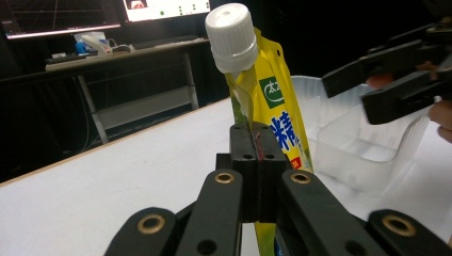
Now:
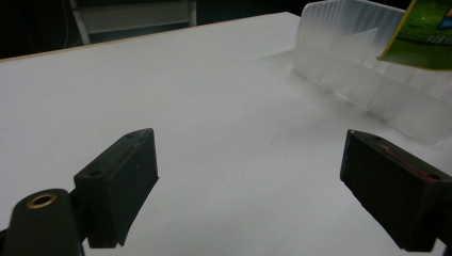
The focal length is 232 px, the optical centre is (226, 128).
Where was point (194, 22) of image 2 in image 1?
[196, 103]
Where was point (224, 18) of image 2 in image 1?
[222, 94]
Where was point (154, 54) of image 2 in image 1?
[139, 150]
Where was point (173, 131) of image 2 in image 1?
hidden
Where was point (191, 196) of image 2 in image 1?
out of view
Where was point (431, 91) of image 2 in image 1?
[379, 140]
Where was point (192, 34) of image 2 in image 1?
[174, 125]
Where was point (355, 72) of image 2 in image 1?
hidden
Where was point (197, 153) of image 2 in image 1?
hidden
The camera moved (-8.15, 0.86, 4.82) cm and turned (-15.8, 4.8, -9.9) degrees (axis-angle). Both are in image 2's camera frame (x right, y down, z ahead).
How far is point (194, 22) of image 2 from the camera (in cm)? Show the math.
Match in image 1: (196, 103)
Lens distortion: small
Corrected for the turn = (196, 103) rotated by (15.8, -4.8, 9.9) degrees = (184, 27)
Disparity in x = 184 − 194 = -10 px
Pixels from centre = 184 − 226 = -42 px
Depth = (focal length × move right − pixels from centre × move ahead) ÷ disparity = (232 × (-8.15) − (-42) × 4.82) ÷ (-10) = (-1890.8 − (-202.44)) ÷ (-10) = -1688.36 ÷ (-10) = 168.8 cm
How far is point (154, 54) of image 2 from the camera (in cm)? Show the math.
Match in image 1: (139, 150)
Lens distortion: small
Corrected for the turn = (139, 150) rotated by (15.8, -4.8, 9.9) degrees = (117, 67)
Disparity in x = 117 − 154 = -37 px
Pixels from centre = 117 − 226 = -109 px
Depth = (focal length × move right − pixels from centre × move ahead) ÷ disparity = (232 × (-8.15) − (-109) × 4.82) ÷ (-37) = (-1890.8 − (-525.38)) ÷ (-37) = -1365.42 ÷ (-37) = 36.9 cm
